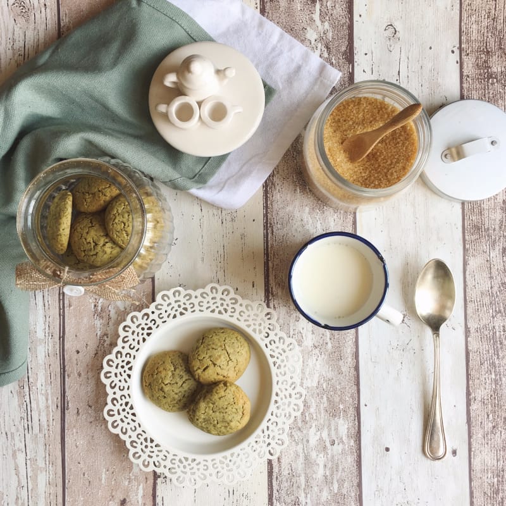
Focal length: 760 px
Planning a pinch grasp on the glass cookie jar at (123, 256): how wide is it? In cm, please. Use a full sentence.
A grasp on the glass cookie jar at (123, 256) requires a jaw opening of about 10.9 centimeters.
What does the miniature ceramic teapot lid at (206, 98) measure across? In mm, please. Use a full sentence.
To fit around the miniature ceramic teapot lid at (206, 98), the fingers should spread 86 millimeters.
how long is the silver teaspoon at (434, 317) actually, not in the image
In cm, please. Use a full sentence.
At its longest, the silver teaspoon at (434, 317) measures roughly 16.3 centimeters.
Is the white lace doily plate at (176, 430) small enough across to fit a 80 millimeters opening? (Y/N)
N.
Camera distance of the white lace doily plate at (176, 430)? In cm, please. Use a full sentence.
Seen from the camera, the white lace doily plate at (176, 430) lies at a depth of 61.1 centimeters.
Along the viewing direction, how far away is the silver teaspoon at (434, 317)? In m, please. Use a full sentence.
The camera sees the silver teaspoon at (434, 317) at a depth of 0.618 meters.
